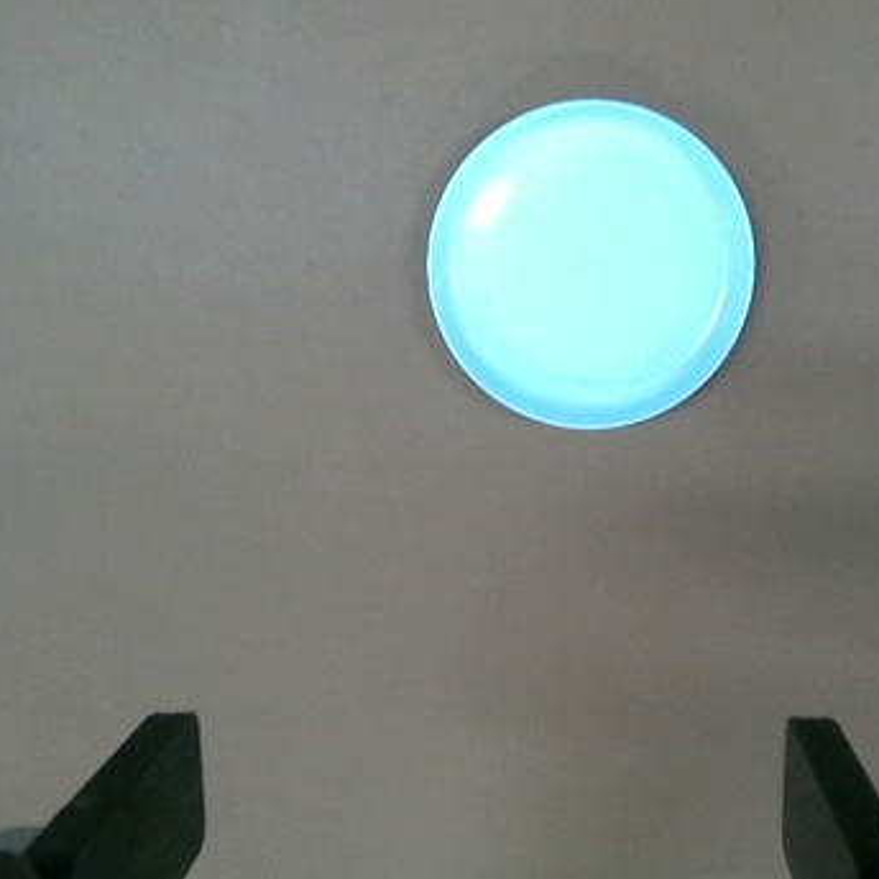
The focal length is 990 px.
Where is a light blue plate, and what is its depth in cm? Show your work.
Location: (588, 246)
Edges: (590, 100), (590, 428)
Size in pixels = 428 − 100 = 328 px
Actual size ≈ 18.6 cm
Depth = focal length × actual size / size in pixels = 990 × 18.6 / 328 = 56.1 cm
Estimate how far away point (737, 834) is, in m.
0.633
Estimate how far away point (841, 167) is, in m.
0.571
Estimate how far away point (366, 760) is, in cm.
63.2
